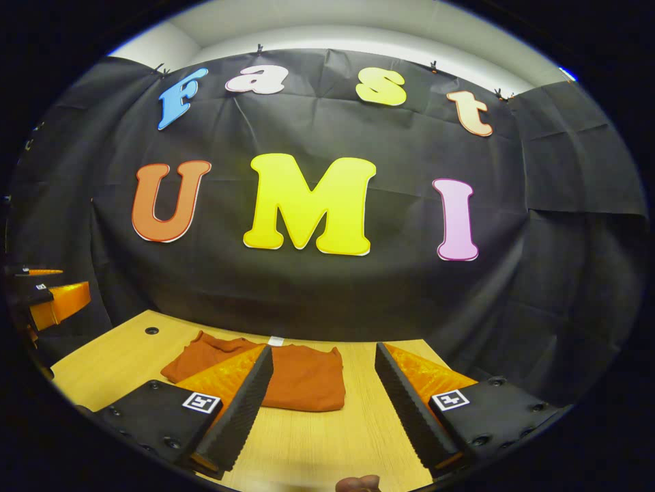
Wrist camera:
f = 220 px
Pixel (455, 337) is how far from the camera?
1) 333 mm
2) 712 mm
2
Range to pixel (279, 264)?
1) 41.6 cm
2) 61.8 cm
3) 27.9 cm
2
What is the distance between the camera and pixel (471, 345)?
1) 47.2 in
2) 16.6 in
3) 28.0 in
3
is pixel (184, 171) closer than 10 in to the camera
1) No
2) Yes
1
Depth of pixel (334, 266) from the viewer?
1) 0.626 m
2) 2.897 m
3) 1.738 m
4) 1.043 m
1
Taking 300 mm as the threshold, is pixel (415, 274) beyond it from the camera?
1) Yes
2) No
1
